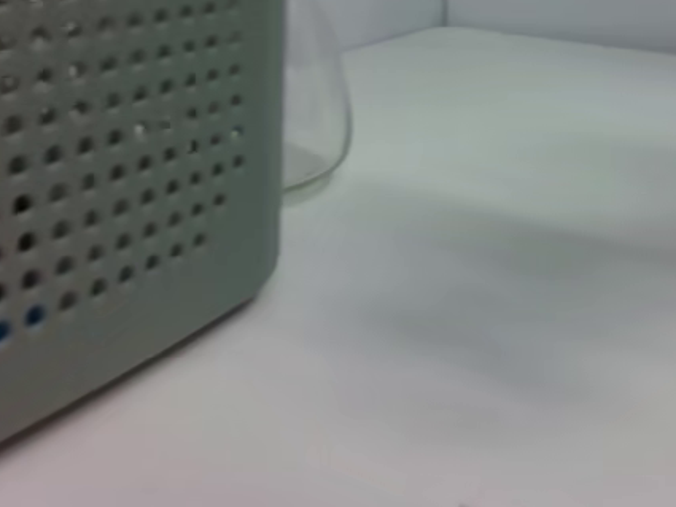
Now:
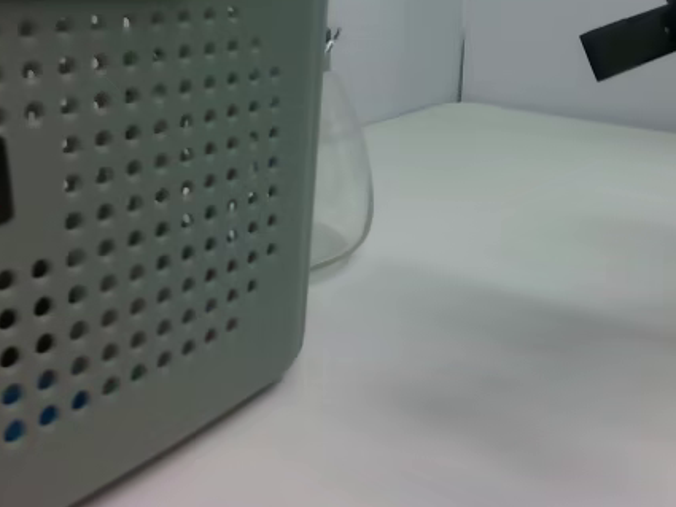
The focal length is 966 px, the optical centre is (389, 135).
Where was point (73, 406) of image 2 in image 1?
[27, 321]
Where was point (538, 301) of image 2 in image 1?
[523, 214]
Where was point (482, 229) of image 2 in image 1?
[466, 148]
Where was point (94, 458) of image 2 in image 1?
[54, 377]
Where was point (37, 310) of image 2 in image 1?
out of view
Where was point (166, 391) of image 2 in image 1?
[129, 308]
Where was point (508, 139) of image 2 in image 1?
[493, 61]
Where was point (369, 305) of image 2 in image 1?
[349, 224]
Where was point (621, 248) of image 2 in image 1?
[608, 161]
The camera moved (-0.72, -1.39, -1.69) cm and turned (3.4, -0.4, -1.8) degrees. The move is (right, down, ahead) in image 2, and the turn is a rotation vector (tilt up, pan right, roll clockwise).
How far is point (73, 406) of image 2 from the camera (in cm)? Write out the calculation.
In image 1: (27, 321)
Lens distortion: small
Corrected for the turn = (27, 321) rotated by (-3.4, 0.4, 1.8) degrees = (23, 369)
Parallax in x = 23 - 73 = -50 px
Pixels from centre = 23 - 389 = -366 px
Depth = (focal length × move right - pixels from centre × move ahead) / parallax = (966 × (-0.72) - (-366) × (-1.69)) / (-50) = (-695.52 - 618.54) / (-50) = -1314.06 / (-50) = 26.3 cm
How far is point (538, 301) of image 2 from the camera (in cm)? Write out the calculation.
In image 1: (523, 214)
Lens distortion: small
Corrected for the turn = (523, 214) rotated by (-3.4, 0.4, 1.8) degrees = (527, 276)
Parallax in y = 276 - 301 = -25 px
Pixels from centre = 276 - 135 = 141 px
Depth = (focal length × move down - pixels from centre × move ahead) / parallax = (966 × (-1.39) - 141 × (-1.69)) / (-25) = (-1342.74 - (-238.29)) / (-25) = -1104.45 / (-25) = 44.2 cm
